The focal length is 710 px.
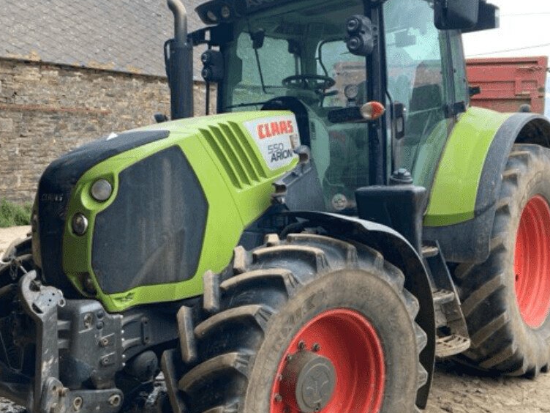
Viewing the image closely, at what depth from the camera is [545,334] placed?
15.1 ft

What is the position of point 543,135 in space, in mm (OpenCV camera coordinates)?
(1873, -492, 4982)

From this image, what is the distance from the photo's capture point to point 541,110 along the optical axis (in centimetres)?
1034

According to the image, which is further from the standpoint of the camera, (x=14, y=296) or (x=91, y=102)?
(x=91, y=102)

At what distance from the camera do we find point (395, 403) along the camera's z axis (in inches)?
120

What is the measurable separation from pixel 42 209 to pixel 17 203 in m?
10.9

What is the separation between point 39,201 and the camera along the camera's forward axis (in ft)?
9.81

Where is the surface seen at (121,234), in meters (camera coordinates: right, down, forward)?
(-0.62, 0.11, 2.83)

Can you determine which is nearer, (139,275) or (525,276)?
(139,275)

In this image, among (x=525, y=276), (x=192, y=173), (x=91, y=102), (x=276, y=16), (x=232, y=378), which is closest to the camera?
(x=232, y=378)

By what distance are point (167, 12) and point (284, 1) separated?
48.1ft

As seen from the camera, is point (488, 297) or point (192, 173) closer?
point (192, 173)

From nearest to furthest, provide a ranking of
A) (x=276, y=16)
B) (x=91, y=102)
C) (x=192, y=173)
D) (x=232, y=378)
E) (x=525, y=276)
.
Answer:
(x=232, y=378) < (x=192, y=173) < (x=276, y=16) < (x=525, y=276) < (x=91, y=102)

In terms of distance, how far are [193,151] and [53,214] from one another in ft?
2.12

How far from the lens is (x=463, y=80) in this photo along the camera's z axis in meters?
4.47

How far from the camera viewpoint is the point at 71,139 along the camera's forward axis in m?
13.8

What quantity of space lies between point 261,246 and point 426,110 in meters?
1.58

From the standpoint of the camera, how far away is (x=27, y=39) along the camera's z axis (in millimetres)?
13389

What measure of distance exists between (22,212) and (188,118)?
10.2 metres

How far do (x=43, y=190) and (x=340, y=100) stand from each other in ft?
5.24

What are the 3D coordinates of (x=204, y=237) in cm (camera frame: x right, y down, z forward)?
(-31, 13, 305)

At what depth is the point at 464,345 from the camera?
372cm

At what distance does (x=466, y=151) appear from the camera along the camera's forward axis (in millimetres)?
4128
